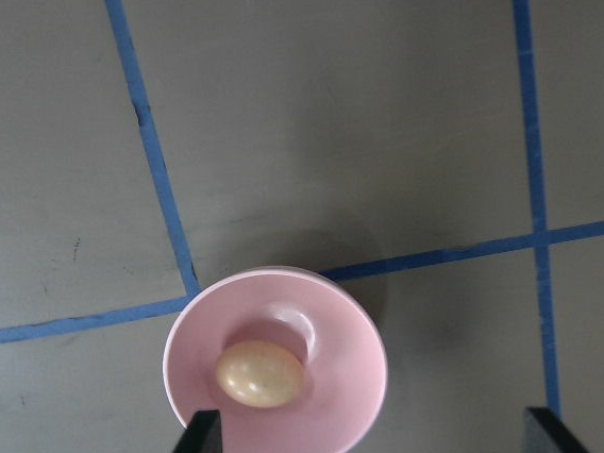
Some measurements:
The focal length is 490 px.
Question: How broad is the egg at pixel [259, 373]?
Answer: Approximately 58 millimetres.

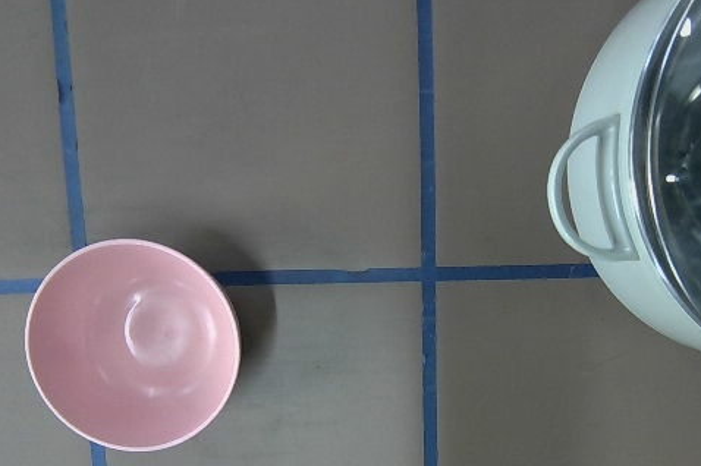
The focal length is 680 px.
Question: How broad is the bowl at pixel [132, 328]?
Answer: Approximately 134 millimetres.

